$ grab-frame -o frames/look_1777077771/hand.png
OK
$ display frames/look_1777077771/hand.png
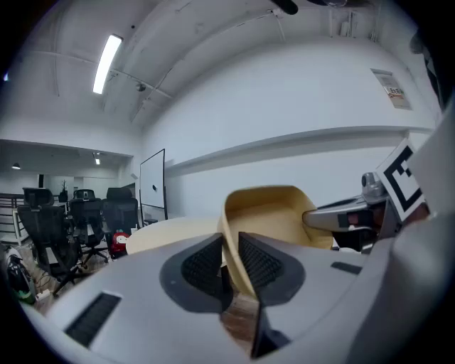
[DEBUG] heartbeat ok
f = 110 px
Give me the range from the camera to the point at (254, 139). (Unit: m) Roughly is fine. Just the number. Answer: 1.0
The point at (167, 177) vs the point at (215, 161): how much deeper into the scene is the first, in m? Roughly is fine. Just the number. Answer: 0.6
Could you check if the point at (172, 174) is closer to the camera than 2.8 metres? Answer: yes
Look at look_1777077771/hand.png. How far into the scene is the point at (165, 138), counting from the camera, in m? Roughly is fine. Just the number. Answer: 1.8
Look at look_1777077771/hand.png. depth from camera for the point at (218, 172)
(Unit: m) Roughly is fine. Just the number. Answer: 1.3
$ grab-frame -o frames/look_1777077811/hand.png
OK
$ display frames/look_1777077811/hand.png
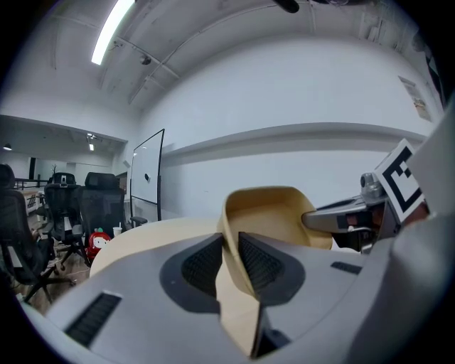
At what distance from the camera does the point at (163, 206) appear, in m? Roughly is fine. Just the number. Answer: 1.5
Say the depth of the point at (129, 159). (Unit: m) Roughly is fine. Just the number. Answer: 2.0
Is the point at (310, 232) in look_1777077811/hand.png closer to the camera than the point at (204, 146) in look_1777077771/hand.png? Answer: yes
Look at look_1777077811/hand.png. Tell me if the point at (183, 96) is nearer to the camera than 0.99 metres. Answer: no
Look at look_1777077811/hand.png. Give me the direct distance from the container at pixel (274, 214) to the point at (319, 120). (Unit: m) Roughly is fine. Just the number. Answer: 0.8
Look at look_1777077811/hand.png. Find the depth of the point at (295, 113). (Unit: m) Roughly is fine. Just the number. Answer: 0.6
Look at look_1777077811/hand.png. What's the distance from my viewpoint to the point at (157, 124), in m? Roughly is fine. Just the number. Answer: 1.6
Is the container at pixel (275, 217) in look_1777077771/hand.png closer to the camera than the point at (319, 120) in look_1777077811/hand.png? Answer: yes
